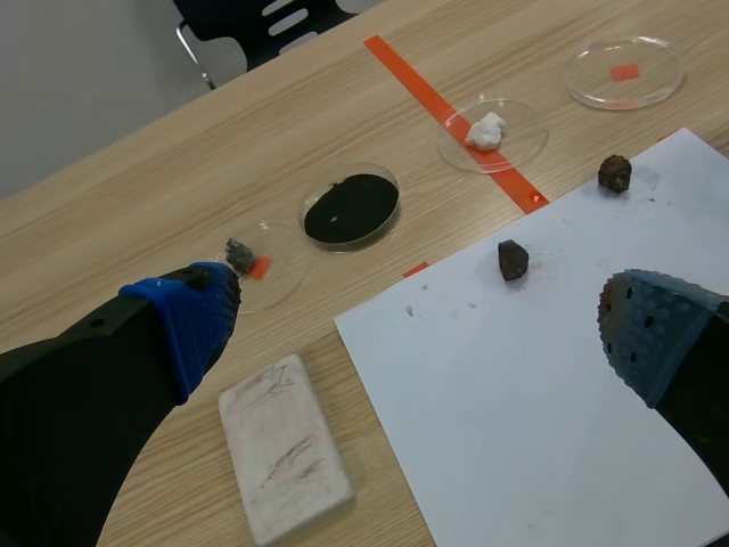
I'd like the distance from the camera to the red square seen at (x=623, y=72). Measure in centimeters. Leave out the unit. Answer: 38.7
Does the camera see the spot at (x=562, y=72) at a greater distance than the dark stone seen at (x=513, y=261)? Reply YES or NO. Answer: YES
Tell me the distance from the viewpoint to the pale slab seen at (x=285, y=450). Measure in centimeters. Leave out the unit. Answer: 27.1
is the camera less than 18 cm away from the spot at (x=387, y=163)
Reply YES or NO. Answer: NO
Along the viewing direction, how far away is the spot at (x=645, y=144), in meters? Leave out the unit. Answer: 0.340
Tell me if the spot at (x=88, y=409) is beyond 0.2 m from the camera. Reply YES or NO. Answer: NO
